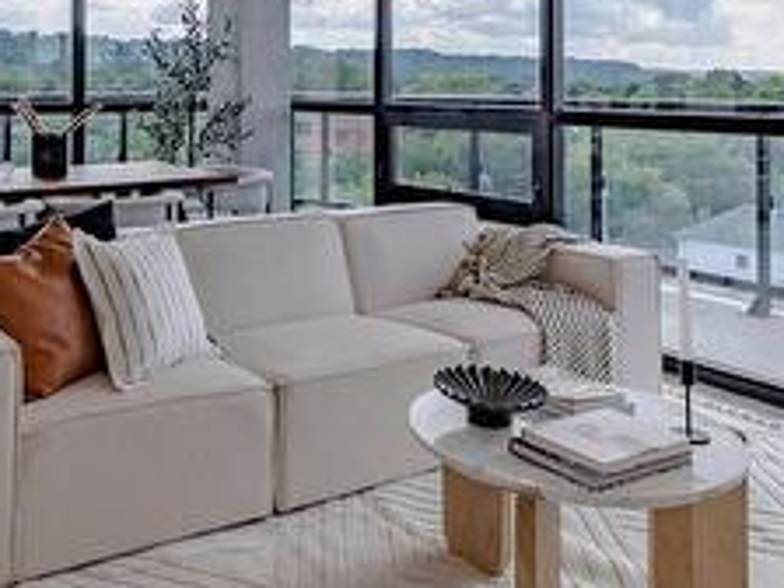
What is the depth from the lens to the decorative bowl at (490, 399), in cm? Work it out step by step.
Edges: (433, 381), (547, 400)
Physical span across the view ≈ 26.2 cm
Span in the image = sqrt((547 - 433)^2 + (400 - 381)^2) = 116 px
Focal length ≈ 980 px
Distance = focal length * physical span / span in the image = 980 * 26.2 / 116 = 221.3 cm
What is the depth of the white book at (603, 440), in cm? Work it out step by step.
Edges: (518, 440), (687, 440)
Physical span across the view ≈ 34.0 cm
Span in the image = 687 - 518 = 169 px
Distance = focal length * physical span / span in the image = 980 * 34.0 / 169 = 197.2 cm
